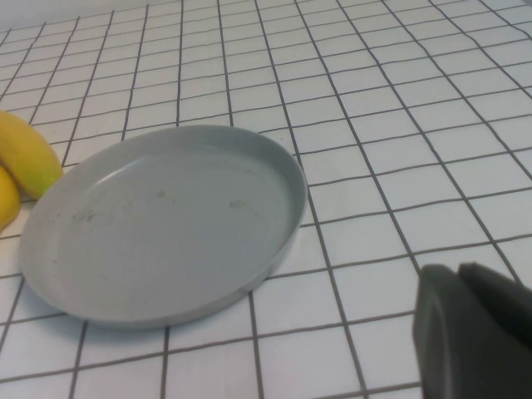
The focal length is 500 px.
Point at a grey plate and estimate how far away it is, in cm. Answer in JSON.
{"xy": [174, 220], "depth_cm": 34.9}
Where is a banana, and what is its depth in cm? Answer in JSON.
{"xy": [28, 157], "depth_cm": 38.6}
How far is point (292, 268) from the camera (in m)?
0.30
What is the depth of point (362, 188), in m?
0.35
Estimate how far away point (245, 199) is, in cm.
35.5
